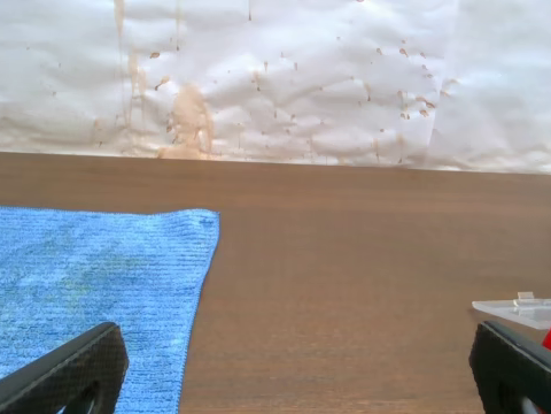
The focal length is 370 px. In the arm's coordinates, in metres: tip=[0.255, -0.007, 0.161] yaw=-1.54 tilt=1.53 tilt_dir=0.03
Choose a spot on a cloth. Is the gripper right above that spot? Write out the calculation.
Cloth: at (43, 271)
Where the gripper would land: below the image
Offset right in the image ≈ -0.241 m
Offset up in the image ≈ 0.202 m
Image right, in the arm's axes = (cos(yaw), sin(yaw)) = (cos(-1.54), sin(-1.54)) = (0.031, -1.000)
Image up, in the arm's axes = (-sin(yaw), cos(yaw)) = (1.000, 0.031)
Move = offset right · image right + offset up · image up = -0.241 · (0.031, -1.000) + 0.202 · (1.000, 0.031) = (0.195, 0.247) m
New position = tip + move = (0.255, -0.007) + (0.195, 0.247) = (0.450, 0.240) m
Length of the move = √(0.195² + 0.247²) = 0.315 m
Lined up (within 0.02 m)? 0.315 ≥ 0.02, so no
